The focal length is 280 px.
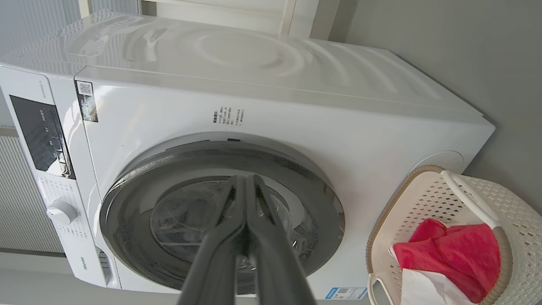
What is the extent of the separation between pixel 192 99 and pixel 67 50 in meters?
0.276

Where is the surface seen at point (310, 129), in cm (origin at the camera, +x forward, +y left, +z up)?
(47.0, -6.2, 3.8)

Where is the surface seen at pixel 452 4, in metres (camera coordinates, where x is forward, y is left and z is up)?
(0.686, -0.416, 0.342)

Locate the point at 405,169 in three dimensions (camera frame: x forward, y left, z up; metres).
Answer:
(0.538, -0.244, -0.033)

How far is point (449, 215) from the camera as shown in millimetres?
563

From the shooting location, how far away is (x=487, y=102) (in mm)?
578

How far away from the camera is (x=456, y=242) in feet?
1.592

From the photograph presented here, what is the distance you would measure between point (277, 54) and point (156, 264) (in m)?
0.550

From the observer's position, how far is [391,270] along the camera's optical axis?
2.029 feet

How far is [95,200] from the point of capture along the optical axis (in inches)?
20.16

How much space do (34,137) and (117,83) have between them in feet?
0.685

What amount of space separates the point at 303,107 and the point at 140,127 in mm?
268

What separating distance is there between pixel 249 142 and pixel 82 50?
0.360 meters

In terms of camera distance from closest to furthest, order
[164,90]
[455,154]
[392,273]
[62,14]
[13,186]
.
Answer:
1. [164,90]
2. [455,154]
3. [392,273]
4. [62,14]
5. [13,186]

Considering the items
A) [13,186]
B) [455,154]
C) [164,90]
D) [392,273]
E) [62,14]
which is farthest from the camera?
[13,186]

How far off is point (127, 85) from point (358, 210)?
0.486 m

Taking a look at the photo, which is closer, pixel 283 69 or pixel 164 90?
pixel 164 90

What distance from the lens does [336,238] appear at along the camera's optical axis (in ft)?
1.841

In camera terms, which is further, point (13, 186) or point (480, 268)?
point (13, 186)

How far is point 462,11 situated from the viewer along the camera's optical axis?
657mm

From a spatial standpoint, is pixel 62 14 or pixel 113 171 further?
pixel 62 14

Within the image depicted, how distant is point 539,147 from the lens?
18.82 inches

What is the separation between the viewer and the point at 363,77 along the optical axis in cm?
60.9
